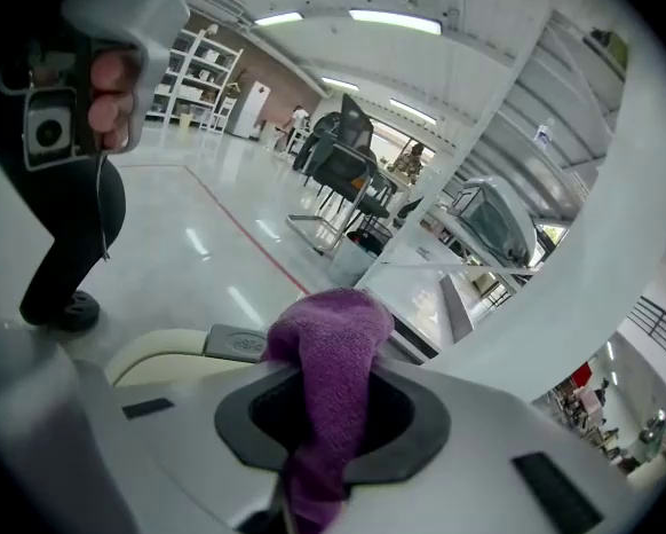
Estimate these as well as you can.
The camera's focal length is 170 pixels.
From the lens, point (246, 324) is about 54.5cm away.
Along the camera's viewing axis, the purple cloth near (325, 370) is 7.2cm out.
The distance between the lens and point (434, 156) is 385.5cm.
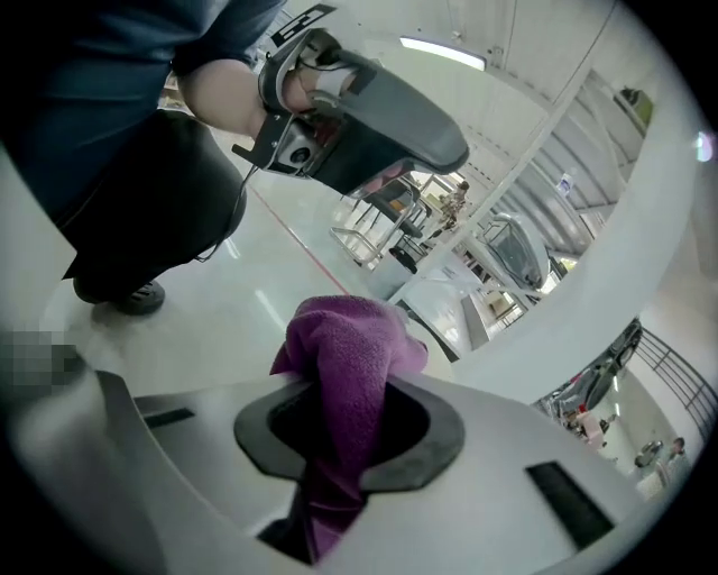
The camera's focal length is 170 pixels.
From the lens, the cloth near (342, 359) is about 7.9cm away.
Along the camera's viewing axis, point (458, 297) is 157.2cm out.
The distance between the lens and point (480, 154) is 286.8cm.
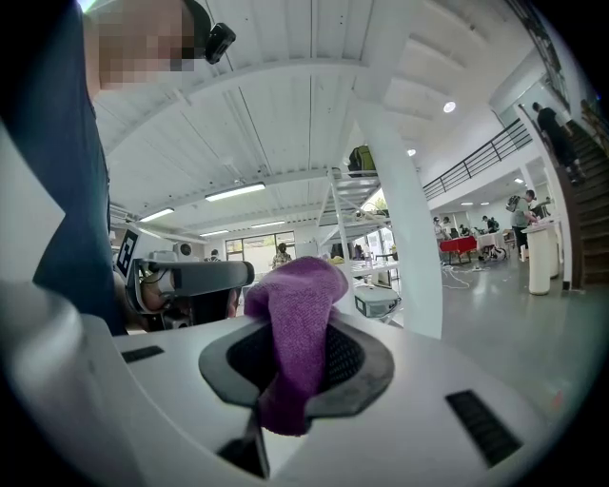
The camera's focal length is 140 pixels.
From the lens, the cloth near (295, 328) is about 7.4cm away.
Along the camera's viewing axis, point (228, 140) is 158.2cm out.
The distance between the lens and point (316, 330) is 7.5cm.
